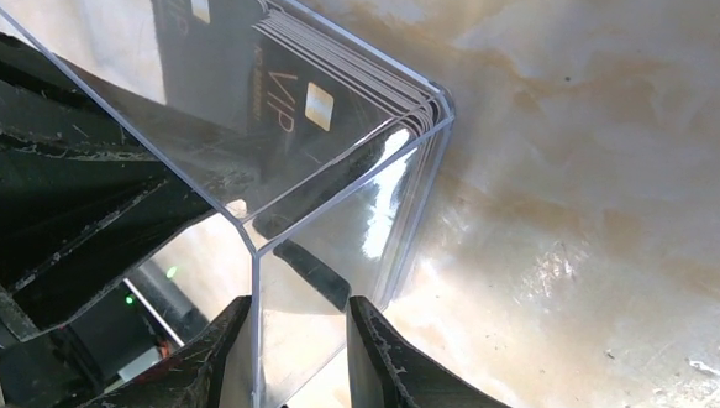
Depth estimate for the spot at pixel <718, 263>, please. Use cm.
approximately 10.3cm
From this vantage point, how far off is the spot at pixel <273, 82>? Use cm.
approximately 14.9cm
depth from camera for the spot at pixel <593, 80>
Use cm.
approximately 10.3cm
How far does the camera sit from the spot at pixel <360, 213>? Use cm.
approximately 12.5cm
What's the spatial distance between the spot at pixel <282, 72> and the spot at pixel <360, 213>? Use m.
approximately 0.047m
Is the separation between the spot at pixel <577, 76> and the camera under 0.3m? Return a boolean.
true
